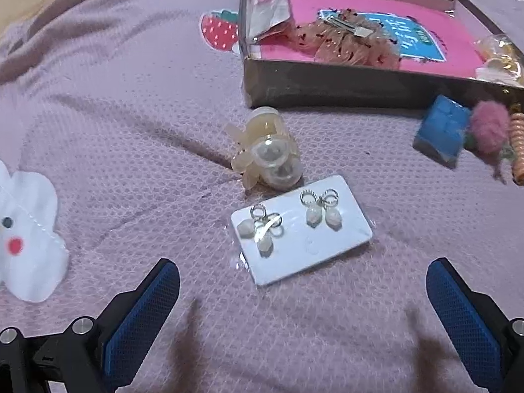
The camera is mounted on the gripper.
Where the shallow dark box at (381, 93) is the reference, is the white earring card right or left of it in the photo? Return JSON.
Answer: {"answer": "left"}
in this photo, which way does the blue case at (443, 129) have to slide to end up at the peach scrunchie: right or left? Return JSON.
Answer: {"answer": "left"}
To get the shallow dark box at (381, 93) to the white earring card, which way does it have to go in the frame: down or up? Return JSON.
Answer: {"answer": "down"}
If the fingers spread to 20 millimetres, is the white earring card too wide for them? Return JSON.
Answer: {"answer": true}
